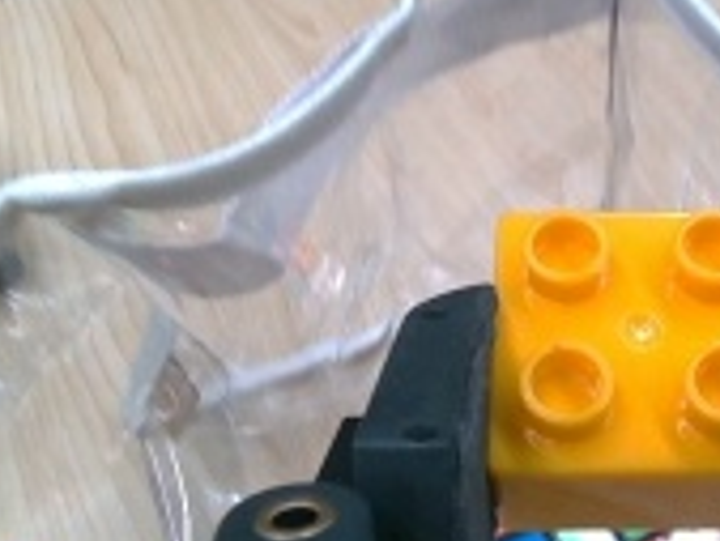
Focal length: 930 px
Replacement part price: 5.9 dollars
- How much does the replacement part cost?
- 5.9 dollars
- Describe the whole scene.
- A yellow-orange toy brick with round studs is at the right, next to a black gripper part. Behind them, a clear plastic bag with white edging lies on a light wood-grain surface.
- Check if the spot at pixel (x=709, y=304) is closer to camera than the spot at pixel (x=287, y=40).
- yes
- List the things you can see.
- Toy brick, clear plastic bag, black gripper, wooden surface
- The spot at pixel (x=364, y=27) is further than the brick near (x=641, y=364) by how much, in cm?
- ~41.2 centimetres
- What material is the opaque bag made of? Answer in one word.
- Transparent
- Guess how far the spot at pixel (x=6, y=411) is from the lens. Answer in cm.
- ~37.1 centimetres
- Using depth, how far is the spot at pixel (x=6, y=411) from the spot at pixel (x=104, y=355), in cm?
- ~3.8 centimetres
